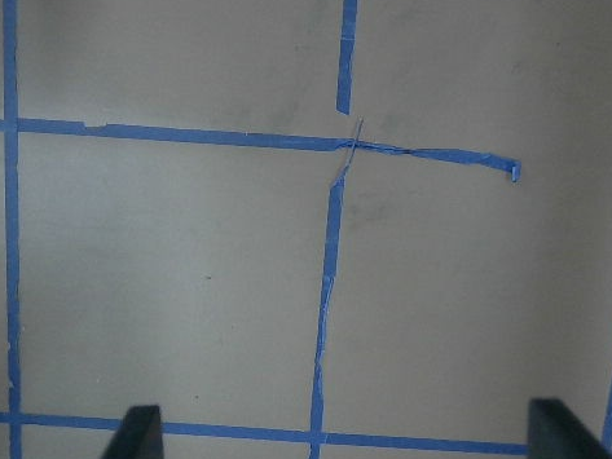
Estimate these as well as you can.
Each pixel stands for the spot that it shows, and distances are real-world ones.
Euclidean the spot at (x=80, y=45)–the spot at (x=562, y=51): 347 millimeters
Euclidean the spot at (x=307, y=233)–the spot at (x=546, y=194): 182 millimeters
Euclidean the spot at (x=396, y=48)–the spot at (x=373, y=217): 125 millimeters
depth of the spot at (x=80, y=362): 480 millimeters
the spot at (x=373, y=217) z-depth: 456 millimeters
